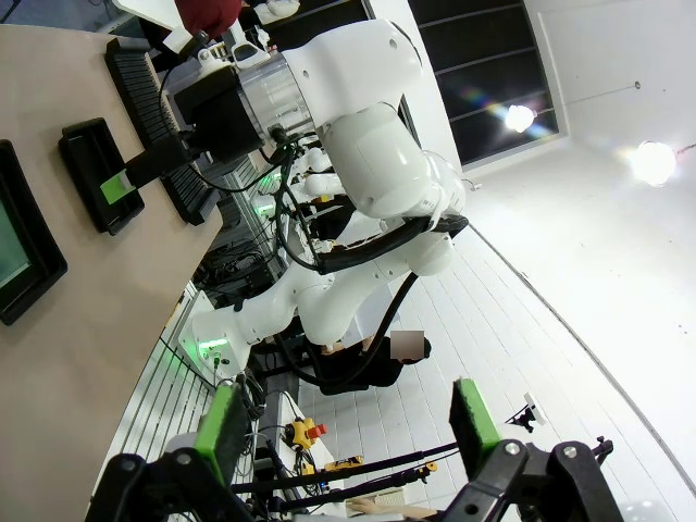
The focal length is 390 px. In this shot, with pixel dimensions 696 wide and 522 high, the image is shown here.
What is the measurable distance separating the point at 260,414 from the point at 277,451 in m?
0.127

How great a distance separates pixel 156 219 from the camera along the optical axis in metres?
0.735

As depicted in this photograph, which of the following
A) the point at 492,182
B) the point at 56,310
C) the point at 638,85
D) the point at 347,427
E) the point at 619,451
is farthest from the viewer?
the point at 492,182

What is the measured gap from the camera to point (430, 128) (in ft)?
15.117

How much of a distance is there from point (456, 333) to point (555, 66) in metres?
3.784

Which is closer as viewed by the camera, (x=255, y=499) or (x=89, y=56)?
(x=89, y=56)

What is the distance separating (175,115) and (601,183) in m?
3.981

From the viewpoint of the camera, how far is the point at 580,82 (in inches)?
148.85

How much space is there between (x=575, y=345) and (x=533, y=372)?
34.8 cm

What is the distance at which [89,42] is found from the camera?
58.7 cm

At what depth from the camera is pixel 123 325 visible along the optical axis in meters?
0.524

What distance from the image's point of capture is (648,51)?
8.275 ft

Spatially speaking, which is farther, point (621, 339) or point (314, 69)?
point (621, 339)

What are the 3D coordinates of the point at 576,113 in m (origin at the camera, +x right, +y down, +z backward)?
(2.867, -1.915, -4.103)

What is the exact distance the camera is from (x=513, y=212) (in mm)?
3746

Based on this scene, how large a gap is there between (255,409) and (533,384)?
1807 millimetres

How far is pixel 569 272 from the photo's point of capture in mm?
2759

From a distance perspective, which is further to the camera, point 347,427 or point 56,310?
point 347,427

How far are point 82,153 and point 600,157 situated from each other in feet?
15.903

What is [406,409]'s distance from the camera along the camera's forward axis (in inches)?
98.09

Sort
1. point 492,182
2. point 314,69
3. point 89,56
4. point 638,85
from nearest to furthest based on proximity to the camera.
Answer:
point 314,69 → point 89,56 → point 638,85 → point 492,182

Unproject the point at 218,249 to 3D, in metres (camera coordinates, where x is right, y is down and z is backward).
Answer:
(-0.756, -0.092, -2.169)

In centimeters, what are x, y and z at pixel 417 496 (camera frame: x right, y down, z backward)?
(36.9, 126.0, -186.3)
